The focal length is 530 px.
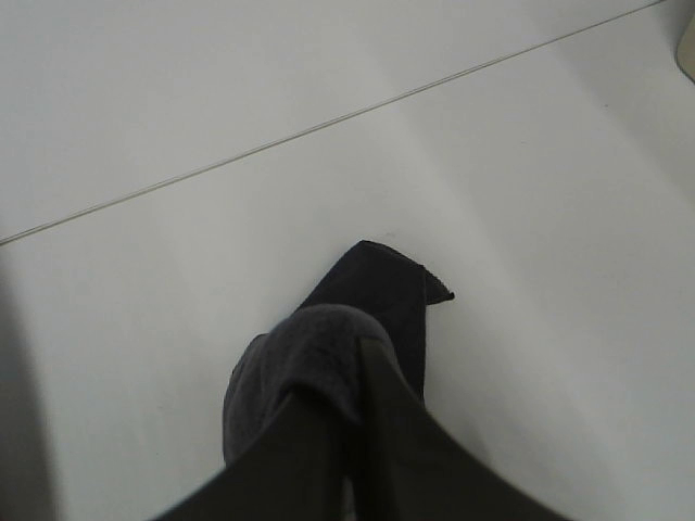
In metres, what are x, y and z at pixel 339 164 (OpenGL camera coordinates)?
(-0.005, 0.064, -0.474)

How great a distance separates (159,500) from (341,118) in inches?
13.41

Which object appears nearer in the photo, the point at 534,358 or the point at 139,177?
the point at 534,358

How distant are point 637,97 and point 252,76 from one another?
35.4 centimetres

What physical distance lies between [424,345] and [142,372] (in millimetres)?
213

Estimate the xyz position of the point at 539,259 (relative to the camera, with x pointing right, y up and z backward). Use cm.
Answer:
(15.2, -1.8, -42.1)

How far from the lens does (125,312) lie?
431 millimetres

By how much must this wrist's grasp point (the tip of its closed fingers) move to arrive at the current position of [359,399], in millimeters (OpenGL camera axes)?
(3, 3, 25)

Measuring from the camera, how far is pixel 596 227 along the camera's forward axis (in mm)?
429

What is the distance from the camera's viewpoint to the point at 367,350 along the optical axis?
110 millimetres

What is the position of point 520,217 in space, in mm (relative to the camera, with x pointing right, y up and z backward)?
(143, 16, -438)

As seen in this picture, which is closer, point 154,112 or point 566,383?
point 566,383

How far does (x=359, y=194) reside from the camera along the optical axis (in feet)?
1.509

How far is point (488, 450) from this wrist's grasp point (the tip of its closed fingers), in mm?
287

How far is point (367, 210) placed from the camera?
0.453 meters

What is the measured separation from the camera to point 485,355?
39.4 cm

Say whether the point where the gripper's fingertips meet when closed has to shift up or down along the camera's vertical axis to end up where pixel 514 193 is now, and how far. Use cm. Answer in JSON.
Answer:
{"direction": "up", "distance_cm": 6.8}

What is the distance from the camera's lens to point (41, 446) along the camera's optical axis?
39.2 centimetres

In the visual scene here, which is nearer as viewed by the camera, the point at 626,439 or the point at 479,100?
the point at 626,439

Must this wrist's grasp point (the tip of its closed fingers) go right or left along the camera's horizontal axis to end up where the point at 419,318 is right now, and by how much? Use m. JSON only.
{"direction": "right", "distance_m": 0.056}

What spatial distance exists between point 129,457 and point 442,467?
0.376 meters

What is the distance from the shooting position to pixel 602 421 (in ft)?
1.209

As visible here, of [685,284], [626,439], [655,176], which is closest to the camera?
[626,439]

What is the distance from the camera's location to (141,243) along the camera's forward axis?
456 mm

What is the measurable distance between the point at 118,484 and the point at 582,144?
1.471 feet

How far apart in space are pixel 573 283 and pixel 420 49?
0.870 feet

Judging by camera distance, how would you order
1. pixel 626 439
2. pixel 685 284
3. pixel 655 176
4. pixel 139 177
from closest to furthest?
pixel 626 439, pixel 685 284, pixel 655 176, pixel 139 177
